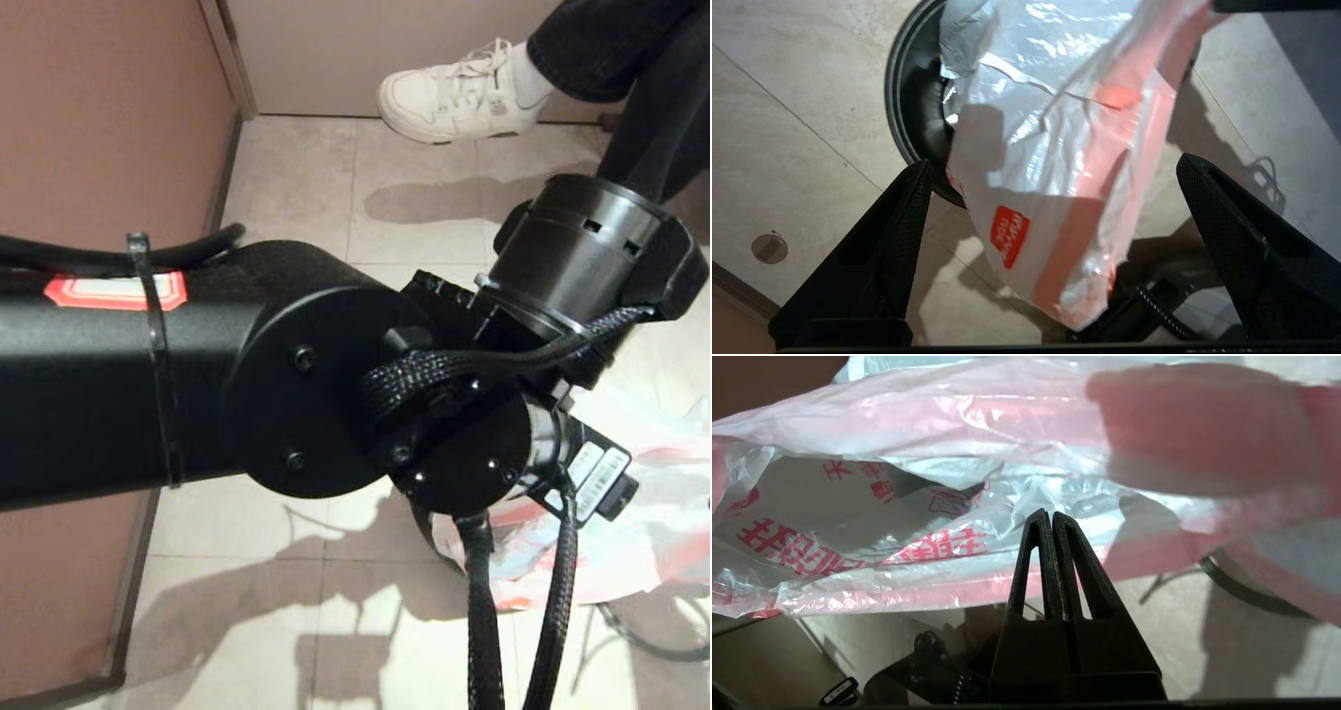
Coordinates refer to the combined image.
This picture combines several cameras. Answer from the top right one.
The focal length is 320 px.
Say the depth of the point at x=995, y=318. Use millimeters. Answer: 688 mm.
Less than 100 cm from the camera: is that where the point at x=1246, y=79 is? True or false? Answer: True.
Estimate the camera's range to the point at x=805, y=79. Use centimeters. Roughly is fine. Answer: 54 cm.
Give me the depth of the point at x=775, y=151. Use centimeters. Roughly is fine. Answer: 56 cm.
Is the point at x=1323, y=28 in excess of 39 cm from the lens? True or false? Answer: True.
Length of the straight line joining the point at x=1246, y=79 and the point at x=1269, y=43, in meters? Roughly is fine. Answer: 0.08 m.
